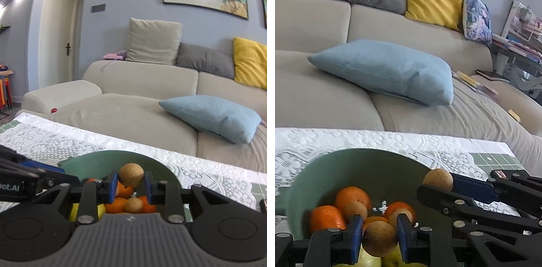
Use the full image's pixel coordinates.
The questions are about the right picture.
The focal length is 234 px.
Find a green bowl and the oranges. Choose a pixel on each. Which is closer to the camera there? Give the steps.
Green bowl: pixel (381, 161), depth ~ 30.8 cm
Oranges: pixel (325, 218), depth ~ 24.1 cm
Depths: 24.1 < 30.8
Answer: oranges
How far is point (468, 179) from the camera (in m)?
0.195
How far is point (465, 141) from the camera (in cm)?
58.9
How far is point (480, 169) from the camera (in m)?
0.498
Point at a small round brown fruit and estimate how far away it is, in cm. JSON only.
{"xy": [381, 238], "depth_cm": 13.6}
